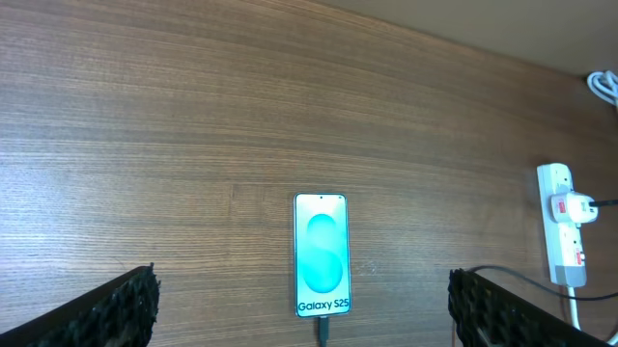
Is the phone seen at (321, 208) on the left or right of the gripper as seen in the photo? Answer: right
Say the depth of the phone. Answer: 39.4 cm
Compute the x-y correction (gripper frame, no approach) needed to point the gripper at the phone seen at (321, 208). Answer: right 1.4 cm, then down 14.0 cm
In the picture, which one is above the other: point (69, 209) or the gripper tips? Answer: point (69, 209)
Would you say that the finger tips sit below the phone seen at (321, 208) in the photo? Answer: yes
